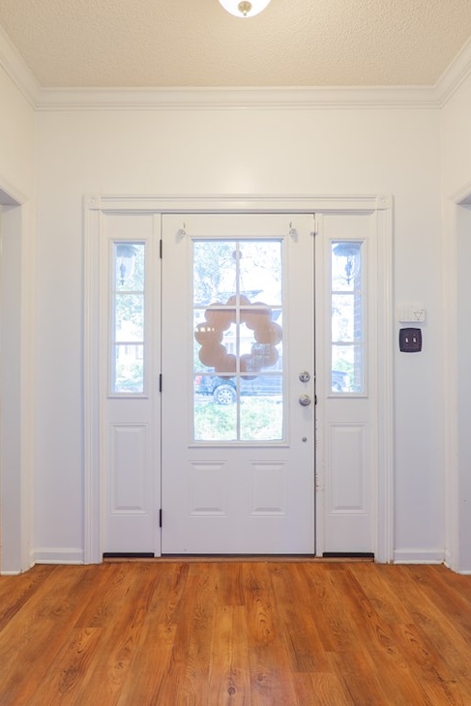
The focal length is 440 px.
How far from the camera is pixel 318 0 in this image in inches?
81.8

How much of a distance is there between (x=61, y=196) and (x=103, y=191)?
26cm

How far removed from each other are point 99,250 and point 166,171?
2.11 feet

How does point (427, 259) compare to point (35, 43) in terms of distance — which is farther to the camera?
point (427, 259)

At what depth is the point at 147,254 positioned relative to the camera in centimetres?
276

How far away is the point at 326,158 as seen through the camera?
9.07 feet

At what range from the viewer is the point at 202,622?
205cm

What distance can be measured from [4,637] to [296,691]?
1.31 meters

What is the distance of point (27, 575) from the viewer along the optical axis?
2.51 metres

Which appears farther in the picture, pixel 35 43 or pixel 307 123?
pixel 307 123

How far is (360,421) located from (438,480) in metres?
0.60

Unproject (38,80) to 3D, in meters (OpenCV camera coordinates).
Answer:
(-1.18, -1.63, 2.65)

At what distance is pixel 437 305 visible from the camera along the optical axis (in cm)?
276

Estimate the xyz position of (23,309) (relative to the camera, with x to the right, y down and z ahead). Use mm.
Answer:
(-1274, -256, 2613)

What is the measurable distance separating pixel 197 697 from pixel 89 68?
3.13 m

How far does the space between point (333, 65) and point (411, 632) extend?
9.72ft

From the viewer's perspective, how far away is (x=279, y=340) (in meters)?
2.77

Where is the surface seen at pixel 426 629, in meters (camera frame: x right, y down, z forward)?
(0.88, 1.28, 2.01)

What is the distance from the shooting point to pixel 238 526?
2.72 meters

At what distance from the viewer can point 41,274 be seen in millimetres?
2735
